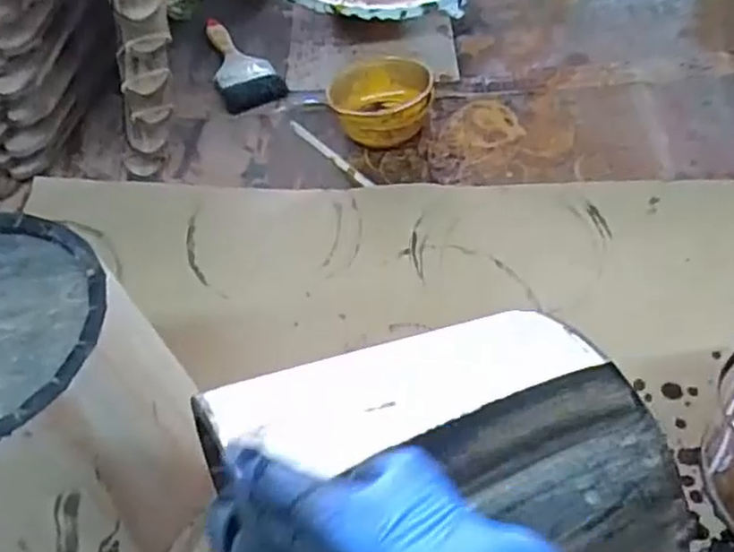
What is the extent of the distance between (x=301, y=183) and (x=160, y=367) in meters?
0.32

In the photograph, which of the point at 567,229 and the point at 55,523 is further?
the point at 567,229

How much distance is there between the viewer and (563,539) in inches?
12.49

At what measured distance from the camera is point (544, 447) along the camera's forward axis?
33.1cm

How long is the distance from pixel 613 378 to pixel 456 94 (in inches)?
21.35

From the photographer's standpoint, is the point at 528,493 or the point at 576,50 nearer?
the point at 528,493

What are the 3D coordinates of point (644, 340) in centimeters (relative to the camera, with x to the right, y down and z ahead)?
(24.8, 5.8, 62.5)

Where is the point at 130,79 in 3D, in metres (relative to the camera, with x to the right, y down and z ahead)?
(-0.238, -0.197, 0.704)

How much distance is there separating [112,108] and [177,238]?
0.21m

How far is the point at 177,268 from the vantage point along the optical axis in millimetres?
690

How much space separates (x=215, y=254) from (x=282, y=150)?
0.16 metres

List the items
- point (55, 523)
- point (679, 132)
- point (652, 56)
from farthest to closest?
point (652, 56) > point (679, 132) > point (55, 523)

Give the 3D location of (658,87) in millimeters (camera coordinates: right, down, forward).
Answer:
(339, -219, 815)

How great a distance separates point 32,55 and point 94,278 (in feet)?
1.23

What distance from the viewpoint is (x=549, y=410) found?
342 millimetres

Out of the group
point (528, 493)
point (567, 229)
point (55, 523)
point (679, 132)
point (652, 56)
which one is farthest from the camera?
point (652, 56)

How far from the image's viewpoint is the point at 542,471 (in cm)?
32.6

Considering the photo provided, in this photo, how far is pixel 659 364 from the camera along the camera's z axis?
24.03 inches

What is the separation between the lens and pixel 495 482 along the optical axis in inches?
12.46

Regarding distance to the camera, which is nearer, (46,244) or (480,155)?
(46,244)

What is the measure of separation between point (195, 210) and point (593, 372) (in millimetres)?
484

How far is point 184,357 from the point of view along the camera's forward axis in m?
0.63

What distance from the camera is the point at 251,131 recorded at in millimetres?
814
